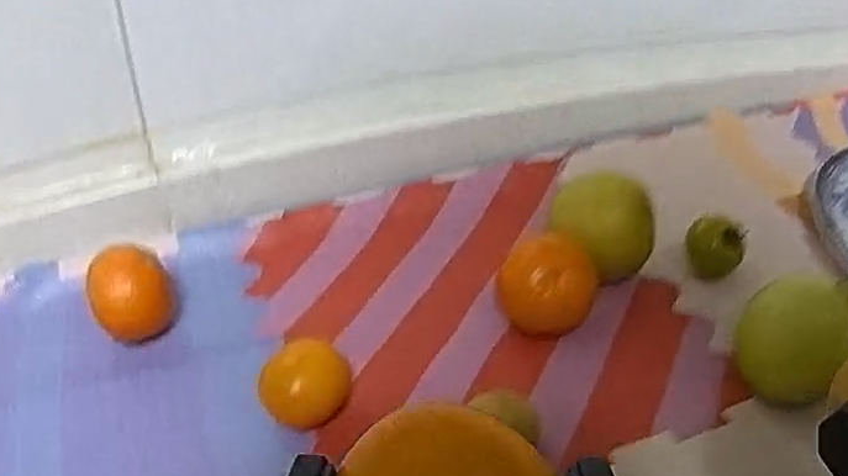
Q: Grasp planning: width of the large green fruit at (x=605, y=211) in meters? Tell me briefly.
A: About 0.05 meters across.
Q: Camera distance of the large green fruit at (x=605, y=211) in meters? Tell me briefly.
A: Roughly 0.31 meters from the viewpoint.
